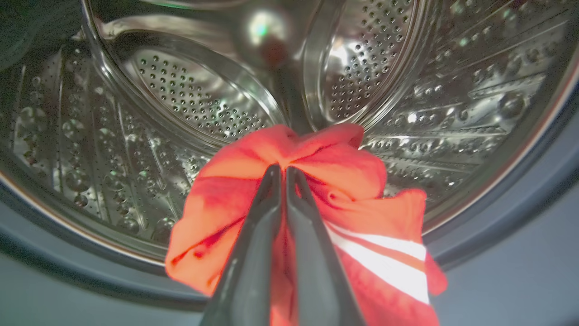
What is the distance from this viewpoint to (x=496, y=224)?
0.151m

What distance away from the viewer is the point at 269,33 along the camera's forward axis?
14.14 inches

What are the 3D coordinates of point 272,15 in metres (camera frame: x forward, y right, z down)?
(0.344, -0.023, -0.223)

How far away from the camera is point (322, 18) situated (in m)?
0.353

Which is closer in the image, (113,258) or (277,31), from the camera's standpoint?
(113,258)

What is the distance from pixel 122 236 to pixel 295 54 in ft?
1.152

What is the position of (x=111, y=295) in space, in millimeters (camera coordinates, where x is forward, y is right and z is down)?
(146, -121, 95)

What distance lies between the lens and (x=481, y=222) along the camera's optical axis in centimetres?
16.2

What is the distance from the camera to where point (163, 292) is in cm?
17.6

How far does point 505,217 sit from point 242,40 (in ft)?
1.270

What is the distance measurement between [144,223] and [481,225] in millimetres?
281

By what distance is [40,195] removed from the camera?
12.3 cm

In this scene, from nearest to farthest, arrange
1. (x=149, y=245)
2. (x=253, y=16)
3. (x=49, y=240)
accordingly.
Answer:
(x=49, y=240), (x=149, y=245), (x=253, y=16)

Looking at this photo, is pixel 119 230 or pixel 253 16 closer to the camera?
pixel 119 230

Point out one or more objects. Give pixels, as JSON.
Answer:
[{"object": "clothes", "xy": [348, 174]}]

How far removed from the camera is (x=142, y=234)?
194 mm

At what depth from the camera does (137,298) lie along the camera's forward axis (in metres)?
0.159

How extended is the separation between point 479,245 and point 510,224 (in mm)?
25
